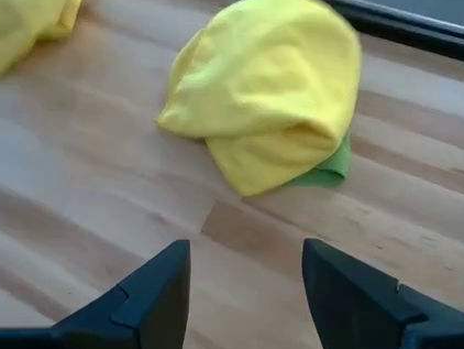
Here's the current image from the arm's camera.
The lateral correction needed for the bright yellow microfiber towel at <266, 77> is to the right.
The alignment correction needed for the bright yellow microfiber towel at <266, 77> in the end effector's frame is 2.9 centimetres to the right and 4.2 centimetres up.
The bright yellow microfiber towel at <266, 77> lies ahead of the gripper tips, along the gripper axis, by 21.9 centimetres.
